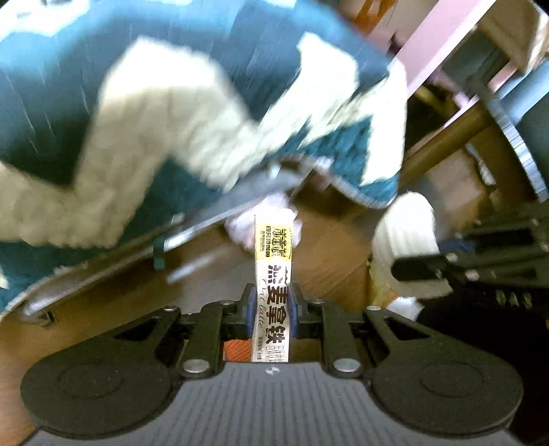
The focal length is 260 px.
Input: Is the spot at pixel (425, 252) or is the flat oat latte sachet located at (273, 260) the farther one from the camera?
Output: The spot at pixel (425, 252).
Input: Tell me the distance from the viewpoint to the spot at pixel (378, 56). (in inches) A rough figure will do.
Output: 9 in.
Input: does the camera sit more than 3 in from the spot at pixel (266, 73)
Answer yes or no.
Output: Yes.
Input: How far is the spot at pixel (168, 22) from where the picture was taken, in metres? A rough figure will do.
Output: 0.14 m.
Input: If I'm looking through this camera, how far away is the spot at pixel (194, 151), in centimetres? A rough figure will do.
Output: 18 cm.
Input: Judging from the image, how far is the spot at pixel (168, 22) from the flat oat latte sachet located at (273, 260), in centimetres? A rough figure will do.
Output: 20 cm.
